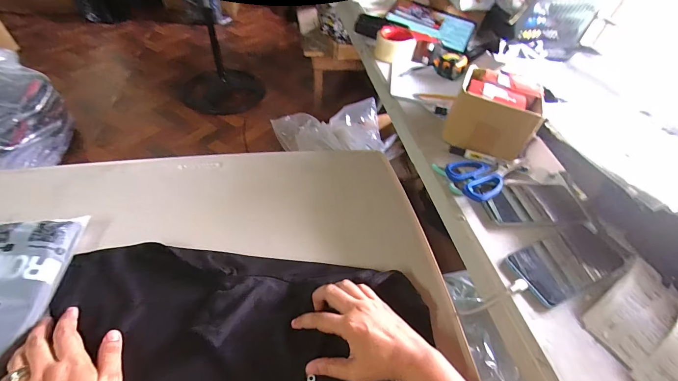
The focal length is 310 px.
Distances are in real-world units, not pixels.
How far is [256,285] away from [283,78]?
1.751 m

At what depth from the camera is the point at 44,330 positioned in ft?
1.137

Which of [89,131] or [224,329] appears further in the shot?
[89,131]

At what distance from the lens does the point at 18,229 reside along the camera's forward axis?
41.5cm

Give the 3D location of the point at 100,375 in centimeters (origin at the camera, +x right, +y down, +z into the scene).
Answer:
(-24.9, 19.4, 32.5)

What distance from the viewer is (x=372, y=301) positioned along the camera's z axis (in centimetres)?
39.7

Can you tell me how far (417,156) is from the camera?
57.3 centimetres

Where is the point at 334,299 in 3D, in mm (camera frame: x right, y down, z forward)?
(-6, 135, 383)

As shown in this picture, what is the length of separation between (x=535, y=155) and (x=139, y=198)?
73.0 centimetres

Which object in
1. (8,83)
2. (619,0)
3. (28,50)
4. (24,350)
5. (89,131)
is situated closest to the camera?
(24,350)

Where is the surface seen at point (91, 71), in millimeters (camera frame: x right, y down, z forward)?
(-1607, -777, 2022)

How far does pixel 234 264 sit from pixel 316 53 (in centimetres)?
144.0

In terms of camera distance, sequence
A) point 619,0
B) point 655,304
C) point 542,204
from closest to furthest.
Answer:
point 655,304 < point 542,204 < point 619,0

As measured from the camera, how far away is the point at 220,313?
15.38 inches

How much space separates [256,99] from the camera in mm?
1951

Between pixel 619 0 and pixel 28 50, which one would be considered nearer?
pixel 619 0

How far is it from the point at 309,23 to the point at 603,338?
1.902 metres

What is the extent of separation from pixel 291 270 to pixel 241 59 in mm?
2217

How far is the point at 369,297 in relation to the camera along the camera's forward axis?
1.315ft

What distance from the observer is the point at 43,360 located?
0.323 metres

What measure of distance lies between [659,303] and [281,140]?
102.2 centimetres

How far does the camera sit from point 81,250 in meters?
0.439
